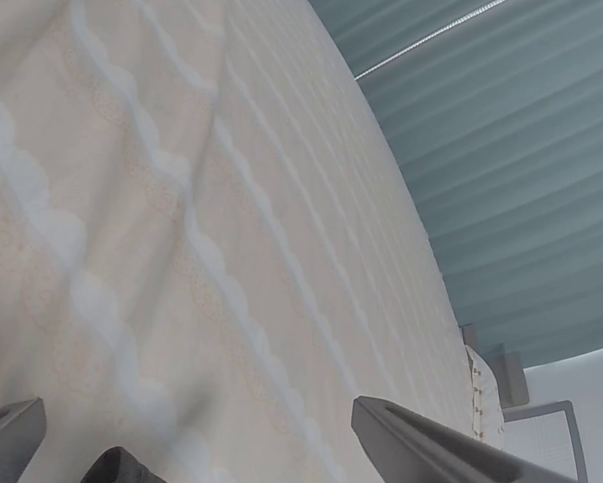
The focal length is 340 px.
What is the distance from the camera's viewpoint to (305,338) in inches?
9.53

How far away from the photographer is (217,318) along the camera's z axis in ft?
0.552

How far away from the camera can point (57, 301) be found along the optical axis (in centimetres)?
9.4

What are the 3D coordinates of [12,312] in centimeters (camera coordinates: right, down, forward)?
(-9.0, 2.4, 7.9)

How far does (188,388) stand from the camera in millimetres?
138

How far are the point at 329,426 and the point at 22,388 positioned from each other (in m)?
0.216

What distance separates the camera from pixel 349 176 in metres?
0.494

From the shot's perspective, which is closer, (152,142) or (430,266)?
(152,142)

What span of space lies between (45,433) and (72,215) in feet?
0.264

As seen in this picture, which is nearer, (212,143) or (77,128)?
(77,128)

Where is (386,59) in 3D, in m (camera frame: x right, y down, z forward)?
(0.381, -0.732, 1.319)

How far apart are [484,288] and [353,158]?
4.588 feet

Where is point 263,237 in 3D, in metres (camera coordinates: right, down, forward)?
(-0.026, -0.003, 0.231)

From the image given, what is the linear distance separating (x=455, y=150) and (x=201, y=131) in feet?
4.716

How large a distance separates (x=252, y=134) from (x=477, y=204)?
1.457 meters

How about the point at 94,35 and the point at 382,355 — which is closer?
the point at 94,35

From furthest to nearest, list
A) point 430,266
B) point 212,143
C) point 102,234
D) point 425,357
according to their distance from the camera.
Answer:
1. point 430,266
2. point 425,357
3. point 212,143
4. point 102,234

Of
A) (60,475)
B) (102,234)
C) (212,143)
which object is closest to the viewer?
(60,475)

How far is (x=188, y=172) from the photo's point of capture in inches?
6.82

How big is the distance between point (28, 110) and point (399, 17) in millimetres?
1509

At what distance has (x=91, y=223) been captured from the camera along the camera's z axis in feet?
0.379

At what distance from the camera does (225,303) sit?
6.96 inches

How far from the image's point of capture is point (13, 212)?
8.8cm
